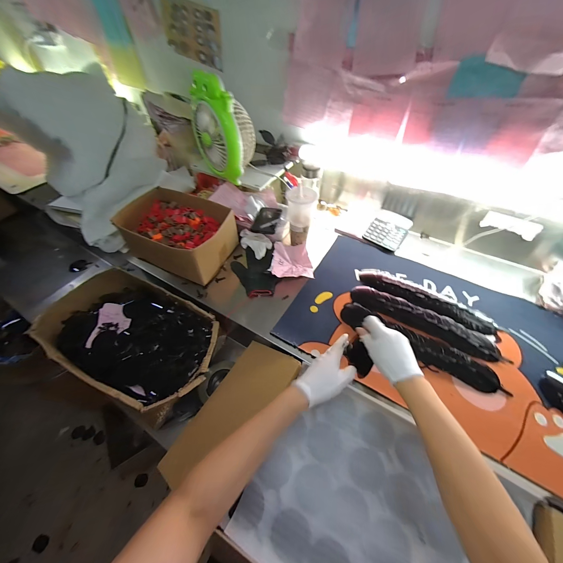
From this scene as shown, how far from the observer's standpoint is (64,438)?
1.205 meters

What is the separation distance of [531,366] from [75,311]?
3.905 feet

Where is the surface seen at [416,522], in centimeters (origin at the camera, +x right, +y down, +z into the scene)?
(22.0, 39.3, 38.6)

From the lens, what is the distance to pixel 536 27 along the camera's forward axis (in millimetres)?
436

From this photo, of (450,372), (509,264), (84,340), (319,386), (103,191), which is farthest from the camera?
(103,191)

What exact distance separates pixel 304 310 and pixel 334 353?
0.680 ft

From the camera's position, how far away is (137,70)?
1.002 m

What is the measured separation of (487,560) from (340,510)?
216 mm

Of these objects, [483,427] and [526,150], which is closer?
[483,427]

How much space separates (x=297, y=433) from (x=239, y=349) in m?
0.298

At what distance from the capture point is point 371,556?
365mm

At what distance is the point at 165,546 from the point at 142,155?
3.516ft

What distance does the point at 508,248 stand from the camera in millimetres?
796

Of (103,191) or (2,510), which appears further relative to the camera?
(2,510)

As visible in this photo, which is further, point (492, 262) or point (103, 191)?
point (103, 191)

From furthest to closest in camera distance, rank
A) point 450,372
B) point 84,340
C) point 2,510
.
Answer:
point 2,510 → point 84,340 → point 450,372

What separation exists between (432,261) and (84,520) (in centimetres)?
172.2

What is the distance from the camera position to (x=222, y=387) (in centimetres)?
54.9

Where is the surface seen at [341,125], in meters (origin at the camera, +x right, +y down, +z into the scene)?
(0.182, -0.473, 0.717)

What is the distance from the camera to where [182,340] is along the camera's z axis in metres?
0.622

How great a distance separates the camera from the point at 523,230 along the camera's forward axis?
64.1 cm

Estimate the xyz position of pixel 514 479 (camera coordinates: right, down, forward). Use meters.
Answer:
(0.390, 0.332, 0.396)

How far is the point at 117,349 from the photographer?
0.609 m
